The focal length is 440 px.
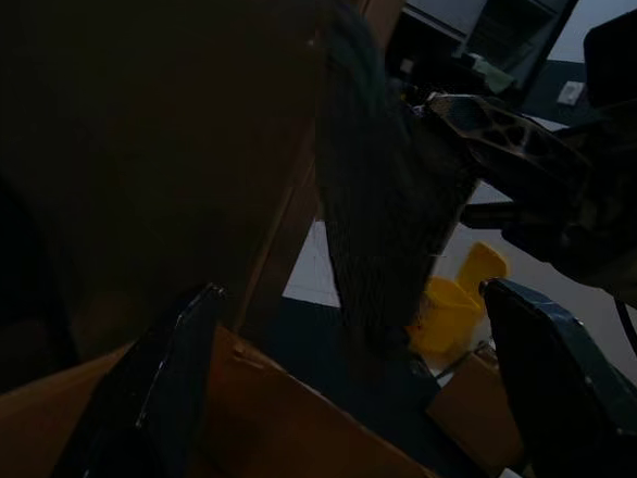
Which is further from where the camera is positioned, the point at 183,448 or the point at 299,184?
the point at 299,184

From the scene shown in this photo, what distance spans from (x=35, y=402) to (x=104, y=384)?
0.329 metres

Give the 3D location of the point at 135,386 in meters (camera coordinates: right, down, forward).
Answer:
(-0.029, 0.024, 0.071)

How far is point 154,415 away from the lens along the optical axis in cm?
7.0

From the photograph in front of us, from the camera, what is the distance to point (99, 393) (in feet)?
0.241

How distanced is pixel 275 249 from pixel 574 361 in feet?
1.985

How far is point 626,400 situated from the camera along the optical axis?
0.224ft

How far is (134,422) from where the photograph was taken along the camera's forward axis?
66mm

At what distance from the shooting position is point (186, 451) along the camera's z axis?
8.3 cm

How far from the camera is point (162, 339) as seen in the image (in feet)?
0.263

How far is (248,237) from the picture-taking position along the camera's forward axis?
658mm

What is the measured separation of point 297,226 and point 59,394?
382mm

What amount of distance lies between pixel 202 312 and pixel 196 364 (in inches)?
0.48

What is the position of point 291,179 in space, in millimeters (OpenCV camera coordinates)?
(-38, -84, 624)

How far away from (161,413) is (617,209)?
16.4 cm

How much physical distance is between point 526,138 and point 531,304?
3.37 inches

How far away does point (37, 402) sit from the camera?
33.5cm

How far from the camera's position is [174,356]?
0.079 m

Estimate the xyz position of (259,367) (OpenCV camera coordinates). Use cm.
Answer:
(-7.0, 15.0, 51.6)
